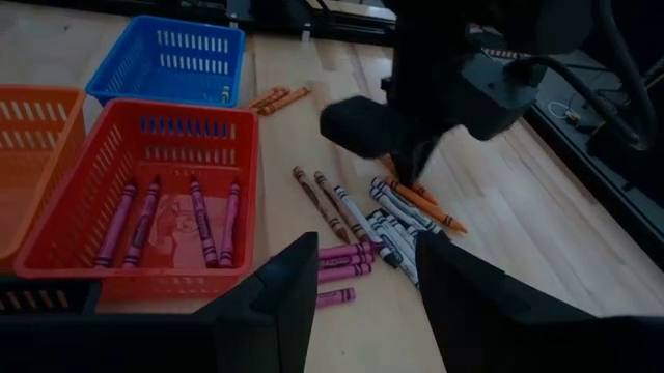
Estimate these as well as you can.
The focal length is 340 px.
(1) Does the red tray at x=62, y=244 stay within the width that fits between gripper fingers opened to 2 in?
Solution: nope
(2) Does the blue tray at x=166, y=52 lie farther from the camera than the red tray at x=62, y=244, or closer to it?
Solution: farther
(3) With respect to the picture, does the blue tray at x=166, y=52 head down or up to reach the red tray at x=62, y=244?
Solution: down
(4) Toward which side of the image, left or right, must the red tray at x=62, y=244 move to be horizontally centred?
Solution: right
